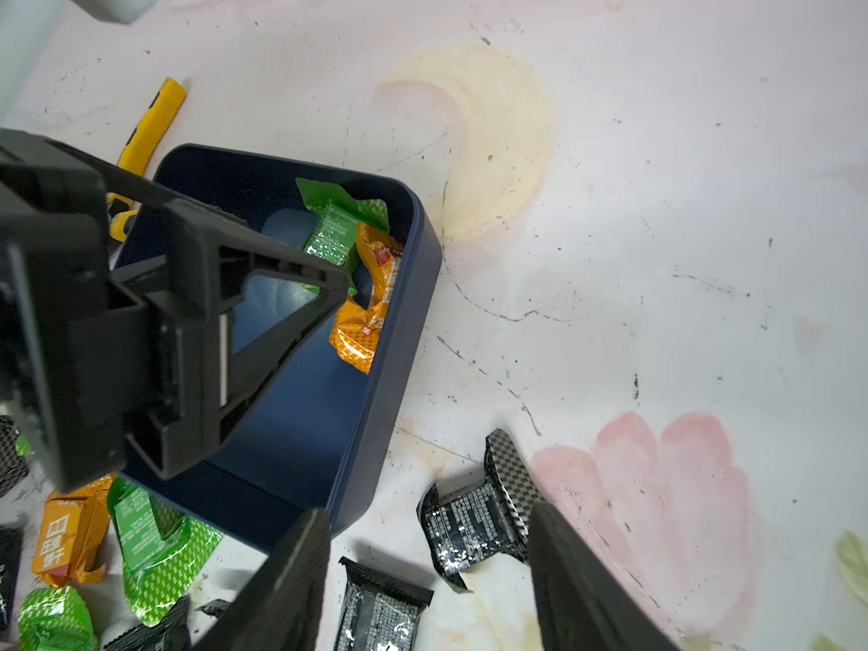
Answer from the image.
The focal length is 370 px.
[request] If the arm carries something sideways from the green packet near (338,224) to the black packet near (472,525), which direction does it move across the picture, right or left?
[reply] right
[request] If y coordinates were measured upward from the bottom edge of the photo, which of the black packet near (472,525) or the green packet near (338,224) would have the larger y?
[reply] the green packet
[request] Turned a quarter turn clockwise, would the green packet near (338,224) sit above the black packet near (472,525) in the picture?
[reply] yes
